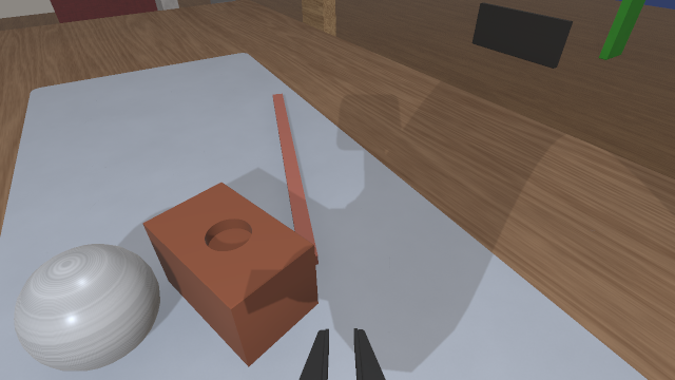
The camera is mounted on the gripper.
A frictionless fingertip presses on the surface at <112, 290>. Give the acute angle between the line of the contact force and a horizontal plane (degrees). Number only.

41

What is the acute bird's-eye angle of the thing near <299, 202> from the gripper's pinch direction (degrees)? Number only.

79

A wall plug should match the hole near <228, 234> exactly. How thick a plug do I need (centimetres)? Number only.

2.3

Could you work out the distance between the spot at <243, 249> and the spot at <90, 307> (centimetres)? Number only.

6.4

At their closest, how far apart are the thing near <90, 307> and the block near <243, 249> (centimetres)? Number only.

0.8

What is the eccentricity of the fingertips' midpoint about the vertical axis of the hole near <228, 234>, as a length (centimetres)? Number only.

9.0

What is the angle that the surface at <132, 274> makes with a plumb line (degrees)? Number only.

37

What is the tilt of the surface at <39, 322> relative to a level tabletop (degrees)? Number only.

50

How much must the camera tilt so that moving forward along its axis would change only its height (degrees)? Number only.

52

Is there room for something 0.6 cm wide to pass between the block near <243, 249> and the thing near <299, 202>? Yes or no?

yes

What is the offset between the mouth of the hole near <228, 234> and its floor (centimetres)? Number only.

0.7

